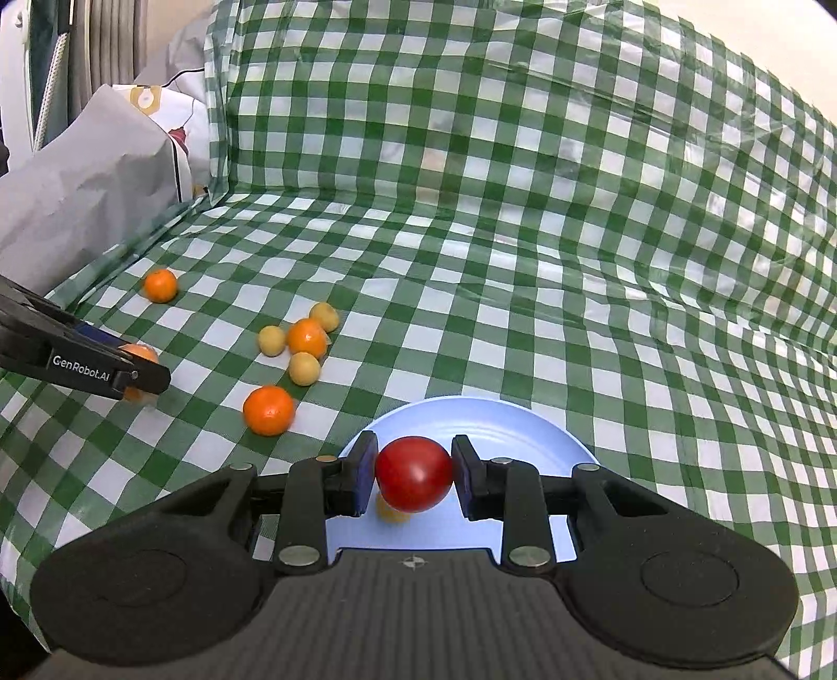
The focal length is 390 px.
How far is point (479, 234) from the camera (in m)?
0.528
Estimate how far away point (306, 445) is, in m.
0.277
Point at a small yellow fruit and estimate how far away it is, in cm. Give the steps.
Pixel: (320, 313)
Opposite edges: (313, 305), (337, 326)
Size in pixels = sqrt((337 - 313)^2 + (326 - 305)^2) = 32 px
Physical size ≈ 3.1 cm
Distance from the camera = focal length * physical size / size in pixels = 390 * 3.1 / 32 = 37.8 cm
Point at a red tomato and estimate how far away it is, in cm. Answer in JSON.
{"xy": [414, 471], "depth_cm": 12.6}
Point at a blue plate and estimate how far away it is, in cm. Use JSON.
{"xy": [498, 428], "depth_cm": 29.3}
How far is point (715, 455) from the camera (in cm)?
29.7
